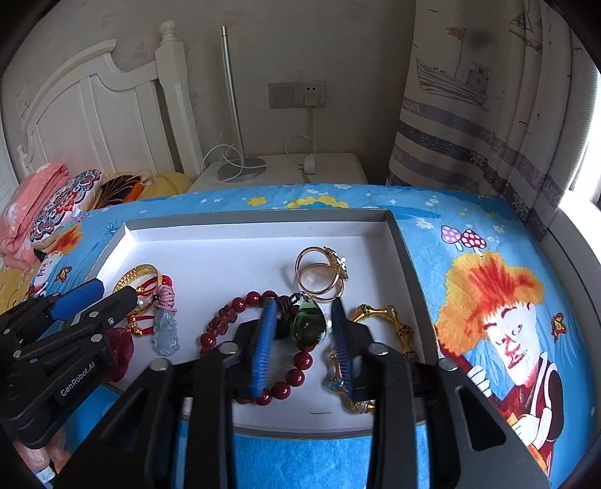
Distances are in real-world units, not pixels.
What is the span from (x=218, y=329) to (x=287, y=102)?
70.0cm

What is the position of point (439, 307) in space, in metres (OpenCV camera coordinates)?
(0.110, 0.048, 0.158)

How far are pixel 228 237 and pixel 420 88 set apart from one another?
0.480m

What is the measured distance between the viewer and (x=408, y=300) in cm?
15.0

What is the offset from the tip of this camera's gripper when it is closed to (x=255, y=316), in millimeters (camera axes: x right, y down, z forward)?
(-35, 13, 32)

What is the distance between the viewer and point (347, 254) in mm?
201

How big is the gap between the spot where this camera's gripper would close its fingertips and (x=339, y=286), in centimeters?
5.5

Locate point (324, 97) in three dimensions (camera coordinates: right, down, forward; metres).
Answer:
(0.070, -0.466, 0.609)

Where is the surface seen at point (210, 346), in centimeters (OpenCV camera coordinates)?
(-6.2, 6.6, 13.8)

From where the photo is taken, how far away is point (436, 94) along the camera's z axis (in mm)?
326

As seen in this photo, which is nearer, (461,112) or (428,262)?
(428,262)

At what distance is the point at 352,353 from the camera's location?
0.075 metres

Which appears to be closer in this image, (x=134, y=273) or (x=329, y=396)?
(x=329, y=396)

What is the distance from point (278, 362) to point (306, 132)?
2.351ft

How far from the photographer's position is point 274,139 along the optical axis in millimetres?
710

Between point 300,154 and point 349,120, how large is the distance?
0.199 metres

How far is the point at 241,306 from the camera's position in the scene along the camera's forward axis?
6.32 inches

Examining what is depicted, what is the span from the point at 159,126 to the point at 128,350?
2.617ft

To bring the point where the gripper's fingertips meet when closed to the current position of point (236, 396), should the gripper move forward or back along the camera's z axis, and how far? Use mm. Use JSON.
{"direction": "back", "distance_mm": 66}

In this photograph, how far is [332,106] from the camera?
24.61 inches

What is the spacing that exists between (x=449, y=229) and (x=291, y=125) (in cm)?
62.2

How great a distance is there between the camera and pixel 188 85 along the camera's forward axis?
55.9 cm

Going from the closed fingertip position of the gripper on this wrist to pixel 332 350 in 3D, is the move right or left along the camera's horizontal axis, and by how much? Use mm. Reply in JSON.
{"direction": "right", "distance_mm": 19}

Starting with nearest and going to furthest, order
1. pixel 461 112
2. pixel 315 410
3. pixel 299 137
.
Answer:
pixel 315 410, pixel 461 112, pixel 299 137

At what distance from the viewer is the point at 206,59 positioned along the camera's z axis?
50.4 cm

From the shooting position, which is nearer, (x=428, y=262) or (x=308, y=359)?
(x=308, y=359)

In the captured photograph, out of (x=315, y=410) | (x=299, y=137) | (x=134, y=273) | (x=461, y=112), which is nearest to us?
(x=315, y=410)
